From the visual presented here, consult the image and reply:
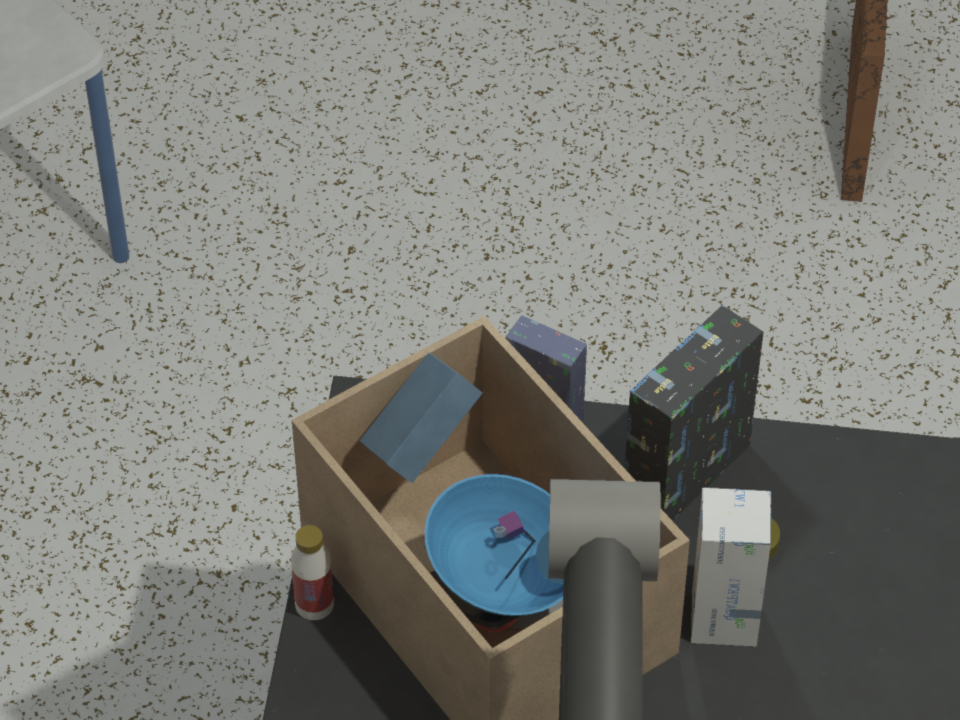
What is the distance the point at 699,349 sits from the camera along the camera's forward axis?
10.435 ft

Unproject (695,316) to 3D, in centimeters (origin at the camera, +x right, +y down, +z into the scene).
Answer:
(34.2, -6.9, 448.1)

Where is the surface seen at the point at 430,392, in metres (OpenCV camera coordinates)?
(-0.055, 0.036, 3.124)

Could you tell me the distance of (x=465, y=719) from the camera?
10.110ft

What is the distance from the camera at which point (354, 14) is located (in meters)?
4.909

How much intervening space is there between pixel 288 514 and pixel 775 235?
0.947 meters

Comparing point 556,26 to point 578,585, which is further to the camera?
point 556,26

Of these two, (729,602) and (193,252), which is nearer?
(729,602)

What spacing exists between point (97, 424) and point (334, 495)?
1.313 m

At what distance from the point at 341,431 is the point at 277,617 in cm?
100.9

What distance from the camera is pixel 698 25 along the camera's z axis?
4.891 metres

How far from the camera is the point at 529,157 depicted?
4696 millimetres

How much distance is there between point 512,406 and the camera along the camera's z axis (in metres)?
3.236

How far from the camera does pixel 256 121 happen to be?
4.749 metres

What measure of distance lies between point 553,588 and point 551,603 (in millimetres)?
42

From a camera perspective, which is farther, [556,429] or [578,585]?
[556,429]

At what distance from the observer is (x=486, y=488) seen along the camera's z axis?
10.313 ft
